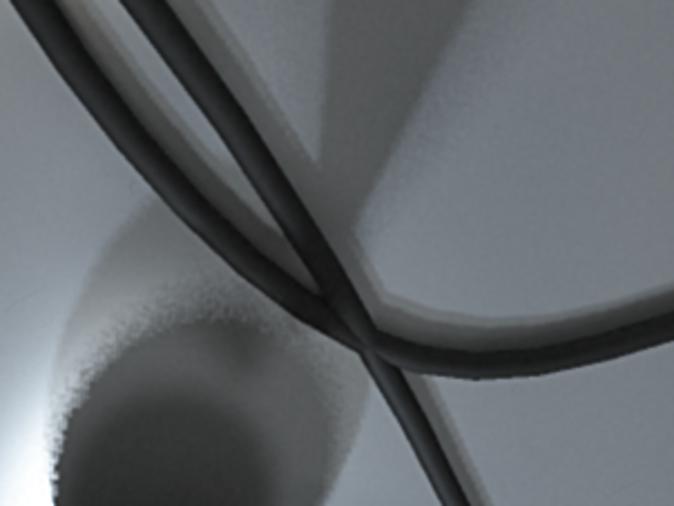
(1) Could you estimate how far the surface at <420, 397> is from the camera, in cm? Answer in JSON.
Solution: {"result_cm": 15.9}
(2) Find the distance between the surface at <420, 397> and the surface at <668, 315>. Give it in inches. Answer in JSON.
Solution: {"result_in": 2.3}
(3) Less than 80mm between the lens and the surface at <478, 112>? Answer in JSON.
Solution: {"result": false}
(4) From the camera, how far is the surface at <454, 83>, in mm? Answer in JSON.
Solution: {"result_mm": 133}
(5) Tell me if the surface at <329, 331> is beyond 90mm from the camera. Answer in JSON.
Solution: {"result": true}
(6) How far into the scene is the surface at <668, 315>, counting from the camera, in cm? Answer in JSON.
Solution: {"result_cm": 15.8}
